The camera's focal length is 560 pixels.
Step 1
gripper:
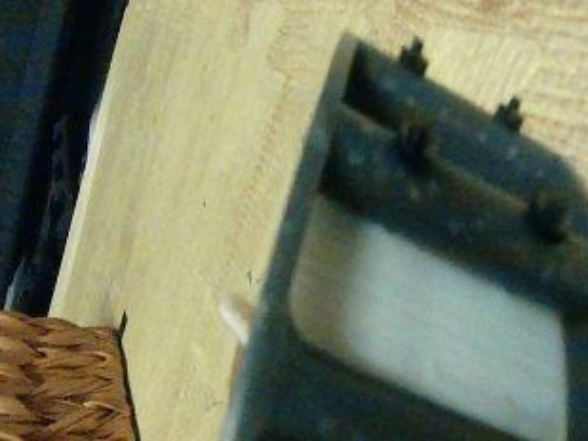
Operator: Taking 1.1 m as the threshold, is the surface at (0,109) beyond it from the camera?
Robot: no
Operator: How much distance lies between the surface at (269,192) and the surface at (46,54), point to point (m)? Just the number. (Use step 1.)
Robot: 0.622
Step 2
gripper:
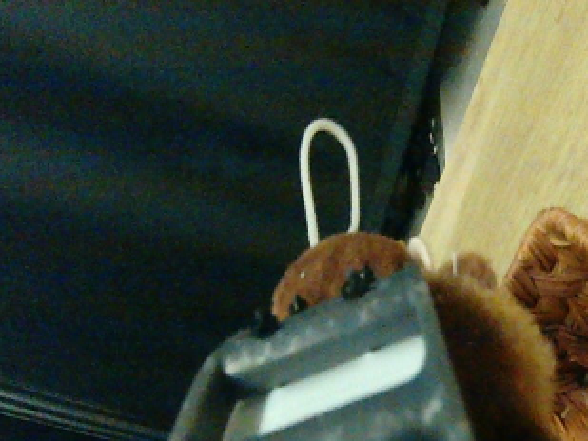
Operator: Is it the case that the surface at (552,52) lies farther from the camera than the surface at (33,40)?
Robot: no
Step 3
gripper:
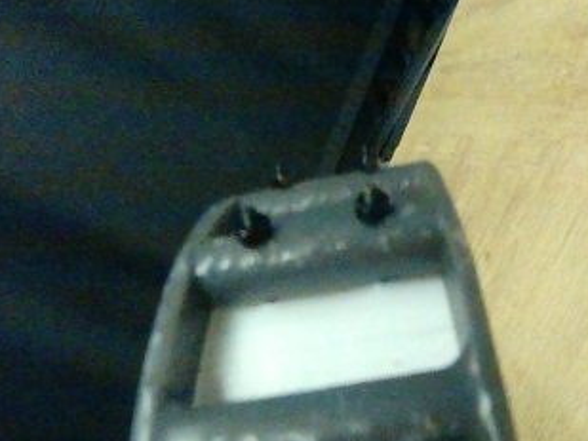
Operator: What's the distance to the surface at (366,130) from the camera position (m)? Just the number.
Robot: 0.773
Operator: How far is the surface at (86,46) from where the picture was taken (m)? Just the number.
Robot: 0.658
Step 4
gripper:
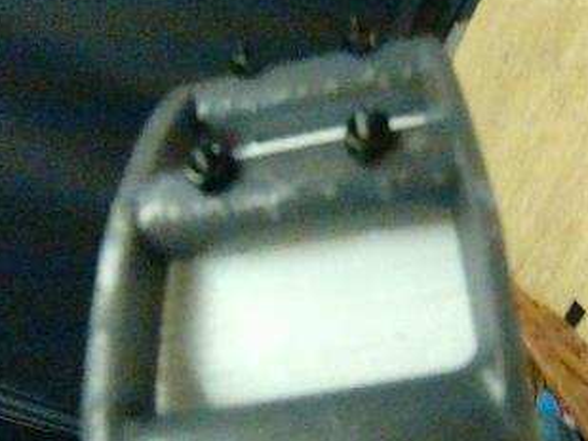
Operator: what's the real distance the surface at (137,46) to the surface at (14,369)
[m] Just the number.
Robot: 0.399
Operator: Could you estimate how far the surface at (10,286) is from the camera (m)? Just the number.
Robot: 0.645
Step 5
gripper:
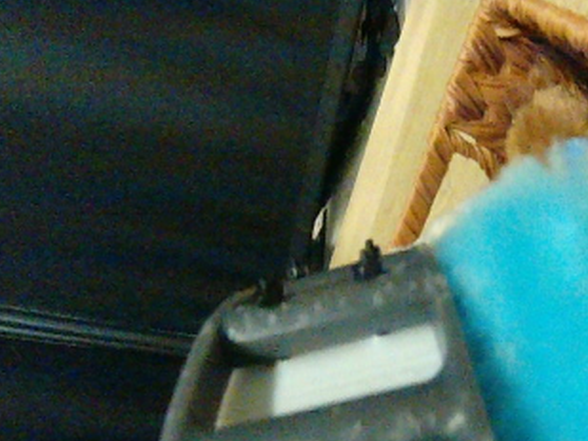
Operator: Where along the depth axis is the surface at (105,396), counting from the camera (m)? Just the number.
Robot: 0.702
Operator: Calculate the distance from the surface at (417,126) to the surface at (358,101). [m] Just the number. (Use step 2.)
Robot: 0.081
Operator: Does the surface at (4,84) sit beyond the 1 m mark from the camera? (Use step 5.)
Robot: no
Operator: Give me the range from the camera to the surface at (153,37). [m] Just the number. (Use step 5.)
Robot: 0.609
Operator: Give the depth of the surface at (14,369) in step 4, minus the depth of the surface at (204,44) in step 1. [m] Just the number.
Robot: 0.341
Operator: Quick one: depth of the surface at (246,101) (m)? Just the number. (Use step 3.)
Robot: 0.718
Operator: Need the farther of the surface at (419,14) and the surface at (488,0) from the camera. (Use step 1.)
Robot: surface at (419,14)
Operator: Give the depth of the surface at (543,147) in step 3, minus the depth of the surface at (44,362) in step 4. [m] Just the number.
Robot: -0.296
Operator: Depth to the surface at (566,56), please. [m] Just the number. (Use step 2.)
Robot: 0.456
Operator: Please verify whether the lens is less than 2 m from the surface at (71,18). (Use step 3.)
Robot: yes
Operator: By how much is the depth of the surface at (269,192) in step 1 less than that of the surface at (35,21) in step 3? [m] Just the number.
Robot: 0.454
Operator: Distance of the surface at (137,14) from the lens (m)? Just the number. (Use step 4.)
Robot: 0.633
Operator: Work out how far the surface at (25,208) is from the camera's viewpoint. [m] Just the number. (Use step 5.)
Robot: 0.629
